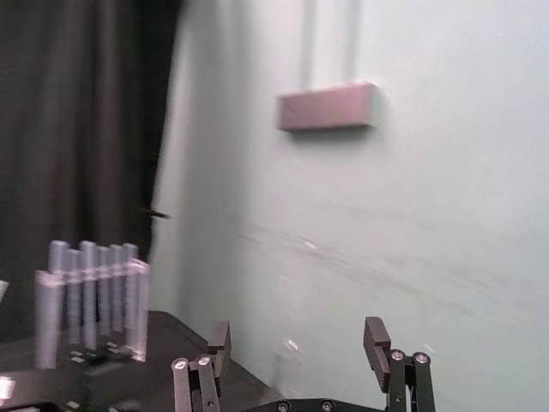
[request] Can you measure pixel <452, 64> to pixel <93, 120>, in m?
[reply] About 1.007 m.
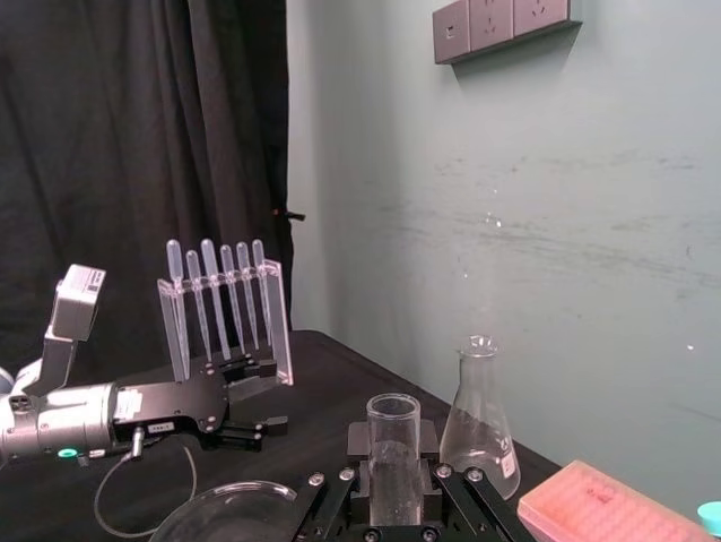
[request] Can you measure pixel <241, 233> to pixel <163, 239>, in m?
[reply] About 0.299 m.
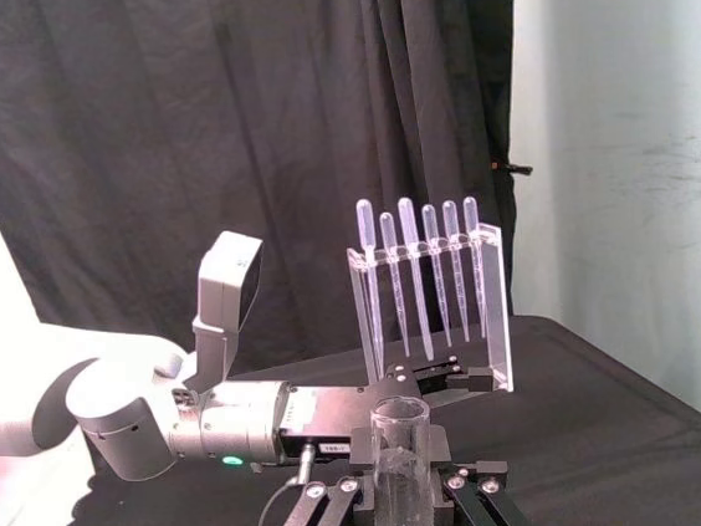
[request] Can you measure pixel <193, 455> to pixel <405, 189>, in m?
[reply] About 0.728 m.
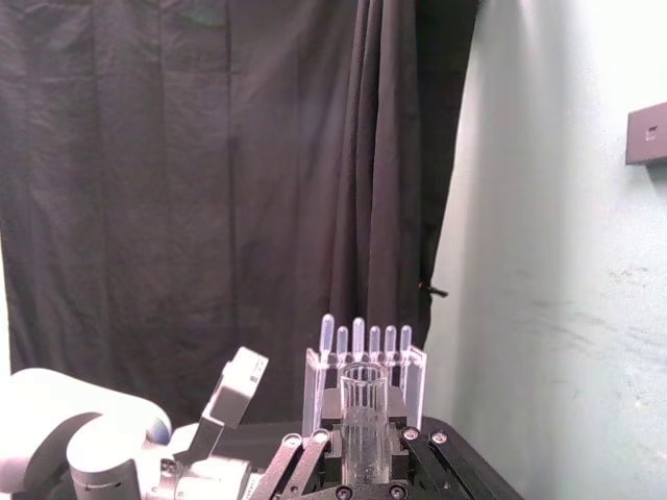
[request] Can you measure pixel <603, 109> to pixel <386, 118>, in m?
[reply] About 0.421 m.
